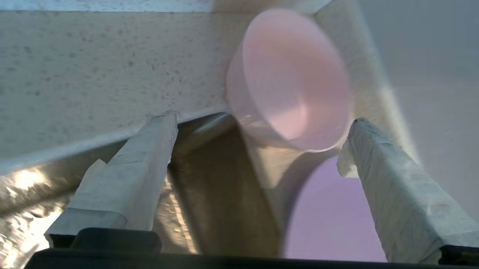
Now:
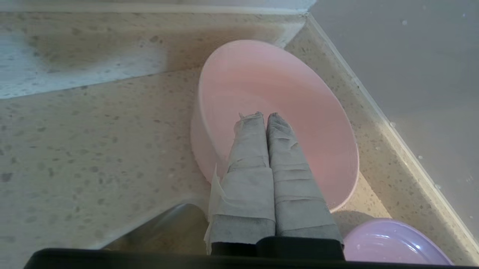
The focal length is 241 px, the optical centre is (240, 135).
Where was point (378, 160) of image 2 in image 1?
[372, 118]
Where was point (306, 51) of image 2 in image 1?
[337, 16]
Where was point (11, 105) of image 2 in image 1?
[127, 17]
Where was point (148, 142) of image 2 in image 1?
[208, 63]
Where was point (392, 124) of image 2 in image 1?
[390, 91]
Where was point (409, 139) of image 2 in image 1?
[400, 105]
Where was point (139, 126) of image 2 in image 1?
[203, 51]
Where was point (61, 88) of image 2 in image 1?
[157, 11]
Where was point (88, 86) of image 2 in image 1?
[173, 12]
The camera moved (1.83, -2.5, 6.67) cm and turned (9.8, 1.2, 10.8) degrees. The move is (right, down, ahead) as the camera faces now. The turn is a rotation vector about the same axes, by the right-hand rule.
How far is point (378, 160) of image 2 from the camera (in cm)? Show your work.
Same point in image 1: (372, 118)
Lens distortion: small
Corrected for the turn = (372, 118) rotated by (-9.8, -1.2, -10.8) degrees = (363, 135)
Disparity in y = 135 - 160 = -25 px
Pixels from centre = 135 - 135 = 0 px
Depth = (focal length · move down - pixels from centre · move ahead) / disparity = (241 · (-2.5) - 0 · 6.67) / (-25) = (-602.5 - 0) / (-25) = -602.5 / (-25) = 24.1 cm
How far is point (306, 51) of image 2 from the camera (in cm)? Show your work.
Same point in image 1: (337, 16)
Lens distortion: small
Corrected for the turn = (337, 16) rotated by (-9.8, -1.2, -10.8) degrees = (306, 50)
Disparity in y = 50 - 51 = -1 px, too small to triangulate
Depth ≈ 25.3 cm
